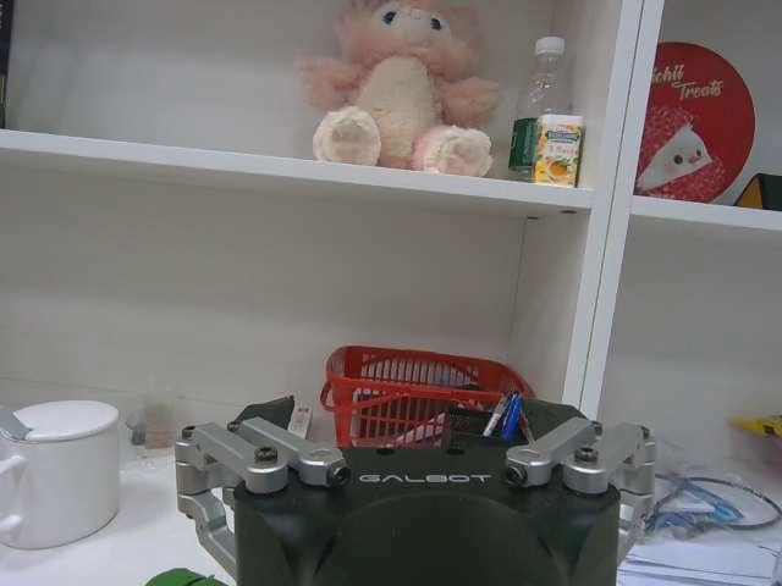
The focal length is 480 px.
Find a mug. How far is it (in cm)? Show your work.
Location: (61, 464)
Edges: (59, 402), (59, 545)
Apparent size = 545 - 402 = 143 px
Actual size ≈ 11.8 cm
Distance = focal length * actual size / apparent size = 480 * 11.8 / 143 = 39.6 cm
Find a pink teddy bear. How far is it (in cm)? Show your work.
Location: (403, 104)
Edges: (304, 75), (497, 91)
Apparent size = sqrt((497 - 304)^2 + (91 - 75)^2) = 194 px
Actual size ≈ 23.2 cm
Distance = focal length * actual size / apparent size = 480 * 23.2 / 194 = 57.4 cm
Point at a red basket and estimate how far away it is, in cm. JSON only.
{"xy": [392, 396], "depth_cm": 53.1}
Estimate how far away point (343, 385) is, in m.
0.54
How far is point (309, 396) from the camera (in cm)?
72.6
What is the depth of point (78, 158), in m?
0.48
